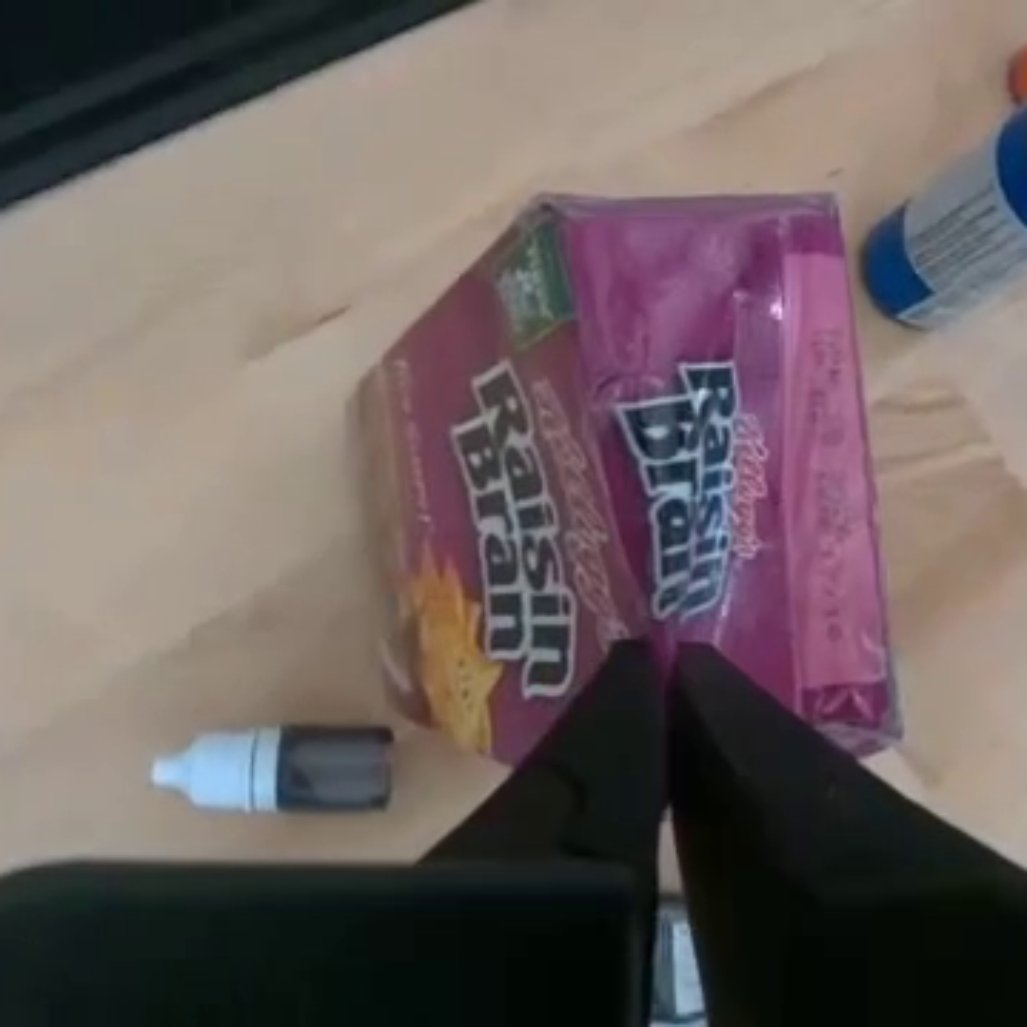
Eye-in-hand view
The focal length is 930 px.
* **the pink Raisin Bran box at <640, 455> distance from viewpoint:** 4.3 inches
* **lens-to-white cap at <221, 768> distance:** 7.5 inches
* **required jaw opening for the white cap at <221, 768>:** 0.6 inches
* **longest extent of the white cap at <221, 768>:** 1.0 inches
